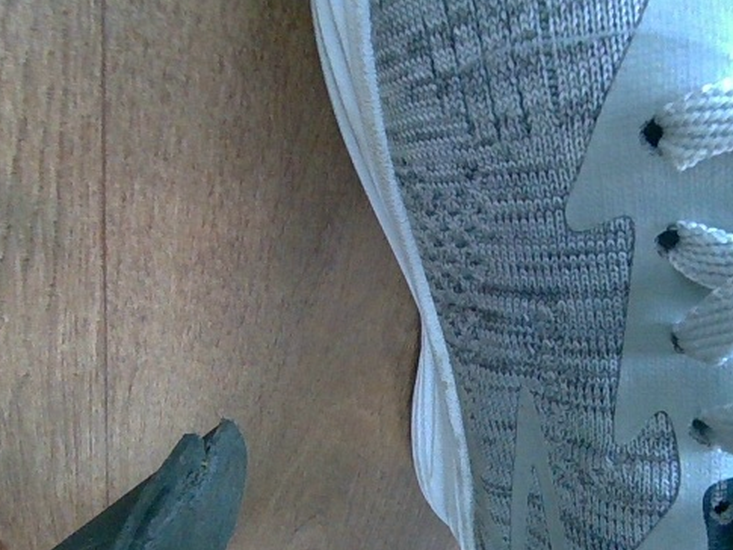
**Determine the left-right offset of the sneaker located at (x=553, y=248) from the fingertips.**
right 0.8 centimetres

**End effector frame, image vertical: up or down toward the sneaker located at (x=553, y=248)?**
up

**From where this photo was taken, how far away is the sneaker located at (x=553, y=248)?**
~8.5 centimetres

